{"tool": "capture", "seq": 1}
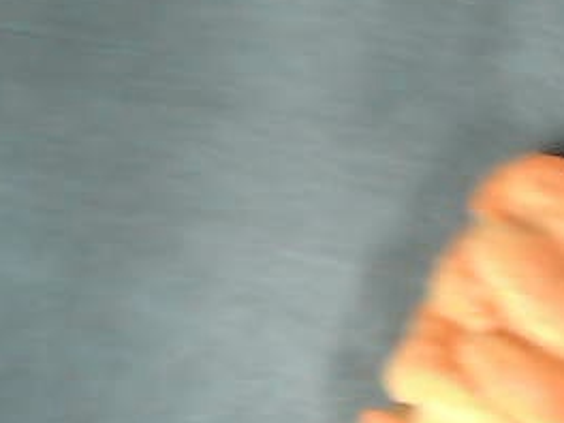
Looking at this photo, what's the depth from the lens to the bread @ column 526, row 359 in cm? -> 22.9 centimeters.
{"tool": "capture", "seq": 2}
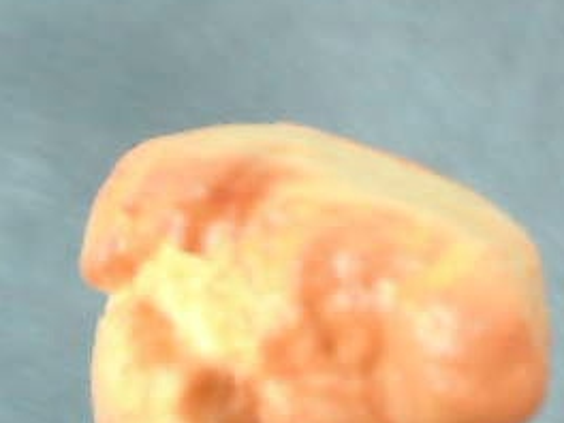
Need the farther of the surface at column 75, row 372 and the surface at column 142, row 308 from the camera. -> The surface at column 75, row 372.
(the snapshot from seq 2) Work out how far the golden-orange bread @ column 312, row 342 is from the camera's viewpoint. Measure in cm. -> 8.9 centimeters.
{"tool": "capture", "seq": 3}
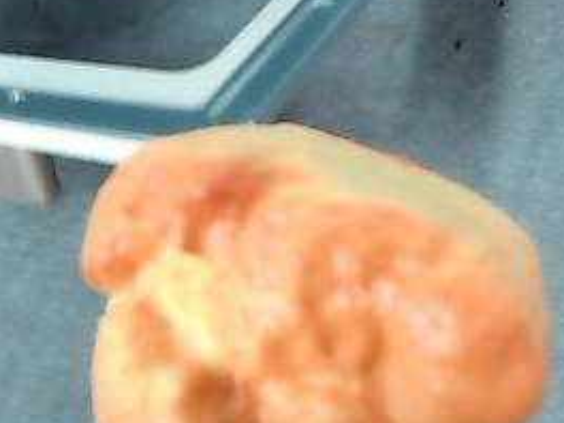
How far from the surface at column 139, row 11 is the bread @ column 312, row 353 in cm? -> 38.0 centimeters.
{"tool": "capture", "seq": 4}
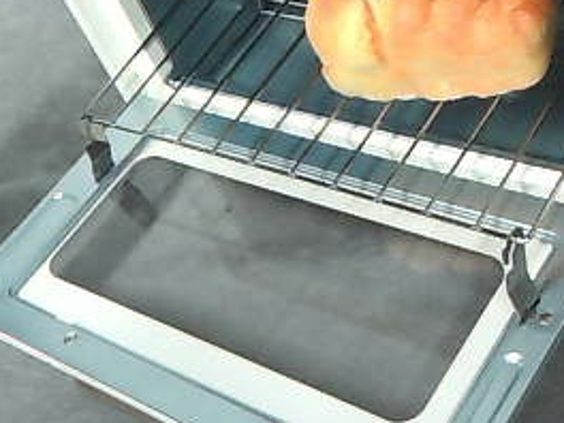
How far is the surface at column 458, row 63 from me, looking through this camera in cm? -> 39.8 centimeters.
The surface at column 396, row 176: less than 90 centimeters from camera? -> Yes.
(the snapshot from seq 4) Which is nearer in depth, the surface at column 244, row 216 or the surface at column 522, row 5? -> The surface at column 522, row 5.
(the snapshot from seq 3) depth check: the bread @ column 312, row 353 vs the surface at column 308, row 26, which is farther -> The surface at column 308, row 26.
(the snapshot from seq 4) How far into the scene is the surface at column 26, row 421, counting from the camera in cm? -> 48.3 centimeters.
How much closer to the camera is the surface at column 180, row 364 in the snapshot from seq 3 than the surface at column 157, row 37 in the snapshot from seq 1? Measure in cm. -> 23.9 centimeters.
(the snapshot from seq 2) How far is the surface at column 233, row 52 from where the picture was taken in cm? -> 36.4 centimeters.
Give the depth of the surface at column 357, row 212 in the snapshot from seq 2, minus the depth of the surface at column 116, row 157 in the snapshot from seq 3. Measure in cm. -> -16.6 centimeters.
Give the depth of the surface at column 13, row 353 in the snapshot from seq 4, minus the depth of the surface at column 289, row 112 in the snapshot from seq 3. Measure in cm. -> 12.3 centimeters.
